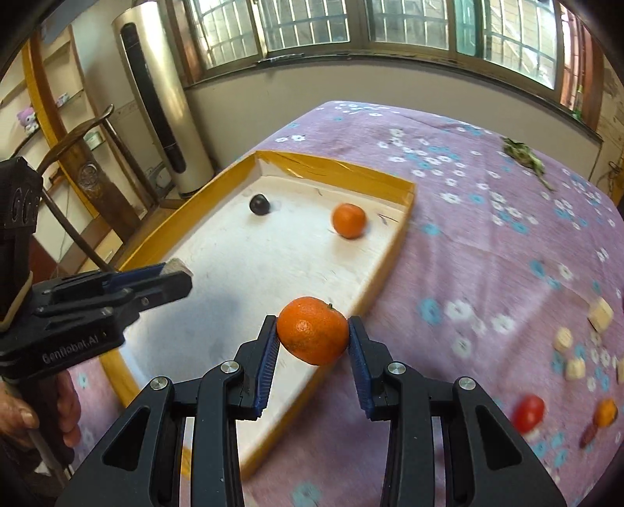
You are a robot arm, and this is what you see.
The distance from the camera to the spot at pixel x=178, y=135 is 1373 millimeters.
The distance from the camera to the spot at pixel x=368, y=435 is 128 millimeters.
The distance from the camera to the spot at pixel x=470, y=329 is 160 millimeters.
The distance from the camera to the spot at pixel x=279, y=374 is 166 millimeters.
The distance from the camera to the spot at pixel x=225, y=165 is 1918 millimeters.
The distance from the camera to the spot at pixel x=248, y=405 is 61 millimeters.
